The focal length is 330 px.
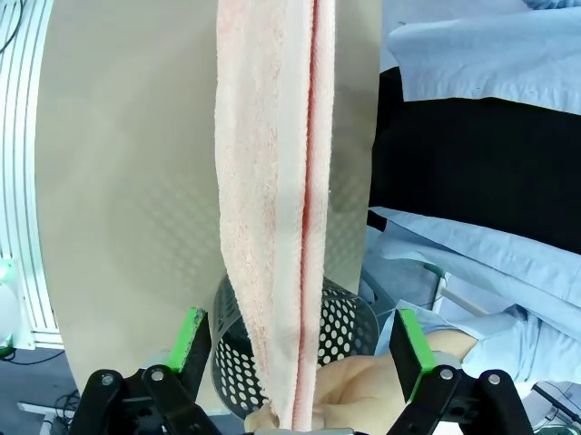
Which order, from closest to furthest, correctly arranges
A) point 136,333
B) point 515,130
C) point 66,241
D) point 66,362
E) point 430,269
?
point 515,130 < point 66,241 < point 136,333 < point 66,362 < point 430,269

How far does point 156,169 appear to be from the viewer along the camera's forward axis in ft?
1.554

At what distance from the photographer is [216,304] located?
20.71 inches

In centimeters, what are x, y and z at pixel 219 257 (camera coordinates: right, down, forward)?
(-12.4, 5.6, 53.7)

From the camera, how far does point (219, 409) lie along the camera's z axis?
61.9 cm

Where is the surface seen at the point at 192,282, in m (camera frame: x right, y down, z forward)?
(-0.172, 0.099, 0.533)

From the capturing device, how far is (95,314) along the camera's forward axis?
0.492 meters

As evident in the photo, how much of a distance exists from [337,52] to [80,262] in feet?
1.862

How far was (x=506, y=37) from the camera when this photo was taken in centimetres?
32.6

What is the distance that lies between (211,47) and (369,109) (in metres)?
0.292

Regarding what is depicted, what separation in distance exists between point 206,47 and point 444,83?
1.237 ft

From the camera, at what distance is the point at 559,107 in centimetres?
28.4

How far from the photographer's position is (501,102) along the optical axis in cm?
36.1

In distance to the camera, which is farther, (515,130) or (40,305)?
(40,305)

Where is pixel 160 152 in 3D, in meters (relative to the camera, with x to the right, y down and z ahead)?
(-0.206, -0.111, 0.470)

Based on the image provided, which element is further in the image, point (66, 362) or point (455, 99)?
point (66, 362)

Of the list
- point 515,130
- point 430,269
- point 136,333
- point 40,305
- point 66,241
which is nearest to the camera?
point 515,130

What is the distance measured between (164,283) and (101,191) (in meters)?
0.186

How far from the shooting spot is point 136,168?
1.520ft

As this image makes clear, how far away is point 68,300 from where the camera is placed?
471mm

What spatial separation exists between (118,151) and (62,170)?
0.103 m

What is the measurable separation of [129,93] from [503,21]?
55.4 cm

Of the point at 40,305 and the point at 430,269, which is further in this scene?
the point at 430,269
